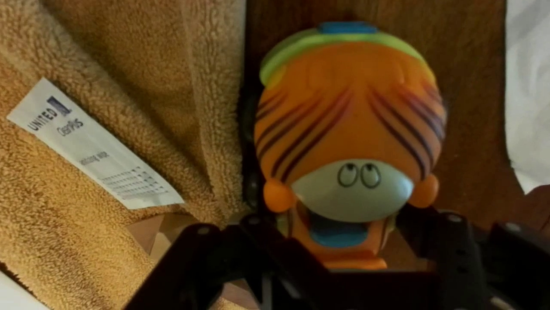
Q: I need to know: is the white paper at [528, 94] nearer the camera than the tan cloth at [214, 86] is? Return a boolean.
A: False
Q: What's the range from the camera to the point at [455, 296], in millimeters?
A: Looks like 76 mm.
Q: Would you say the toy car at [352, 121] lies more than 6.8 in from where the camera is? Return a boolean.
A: False
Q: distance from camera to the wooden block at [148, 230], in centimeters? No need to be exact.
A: 19 cm.
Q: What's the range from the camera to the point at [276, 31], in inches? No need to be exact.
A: Maybe 6 in.
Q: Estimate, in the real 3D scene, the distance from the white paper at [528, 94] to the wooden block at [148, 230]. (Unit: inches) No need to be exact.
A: They're about 9 in apart.
